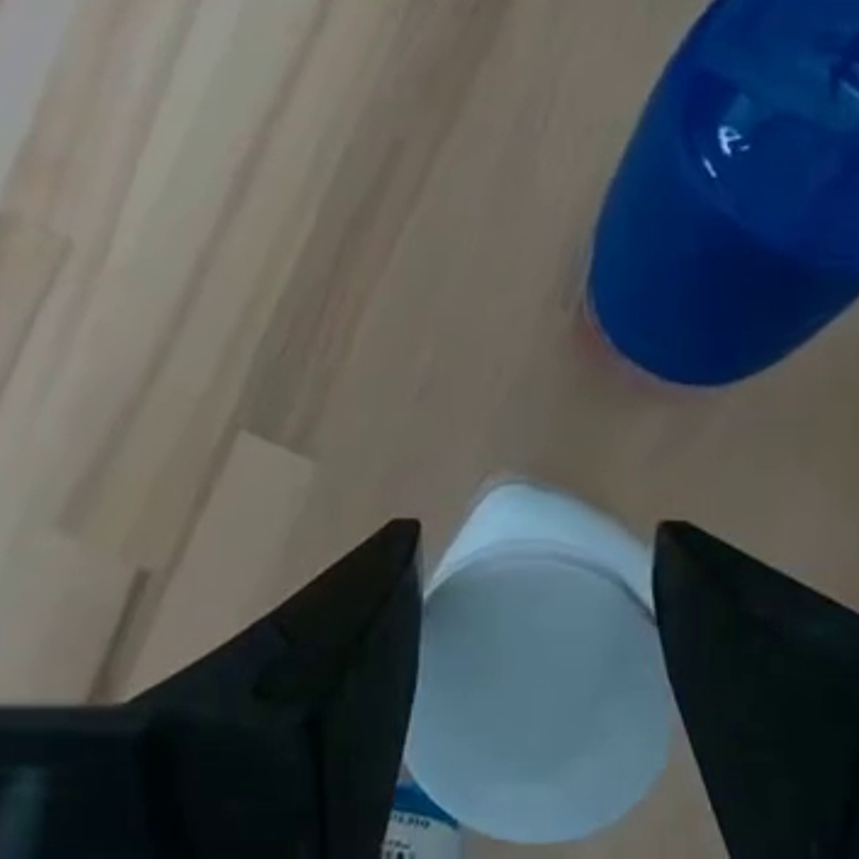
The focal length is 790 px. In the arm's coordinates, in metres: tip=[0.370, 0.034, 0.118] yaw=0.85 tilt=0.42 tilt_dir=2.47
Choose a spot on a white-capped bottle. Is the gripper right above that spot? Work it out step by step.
White-capped bottle: pixel (534, 692)
Spot straight below the gripper: (550, 565)
Offset right in the image ≈ -0.003 m
Offset up in the image ≈ -0.017 m
Image right, in the arm's axes = (cos(yaw), sin(yaw)) = (cos(0.85), sin(0.85)) = (0.660, 0.751)
Image up, in the arm's axes = (-sin(yaw), cos(yaw)) = (-0.751, 0.660)
Move = offset right · image right + offset up · image up = -0.003 · (0.660, 0.751) + (-0.017) · (-0.751, 0.660) = (0.011, -0.013) m
New position = tip + move = (0.370, 0.034) + (0.011, -0.013) = (0.381, 0.021) m
Distance to move = √(0.011² + (-0.013)²) = 0.017 m
Lined up (within 0.02 m)? 0.017 < 0.02, so yes
